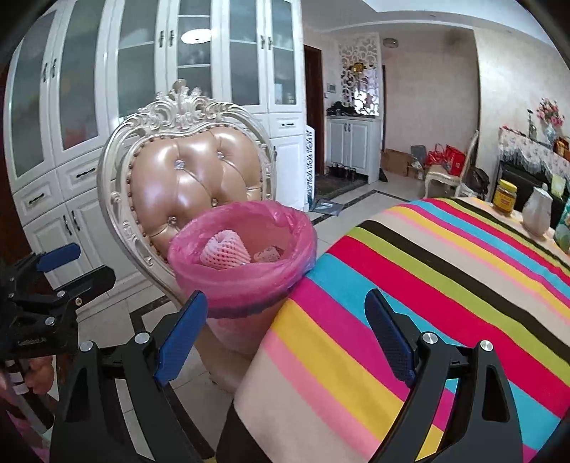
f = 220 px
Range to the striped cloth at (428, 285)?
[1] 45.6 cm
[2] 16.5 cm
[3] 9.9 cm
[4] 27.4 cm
[4] 27.4 cm
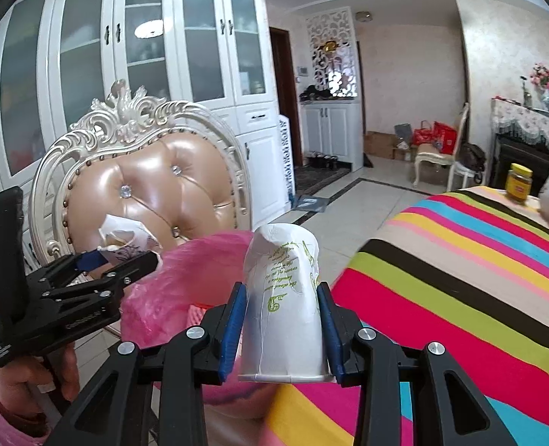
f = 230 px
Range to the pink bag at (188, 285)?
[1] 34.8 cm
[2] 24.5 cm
[1] 34.8 cm
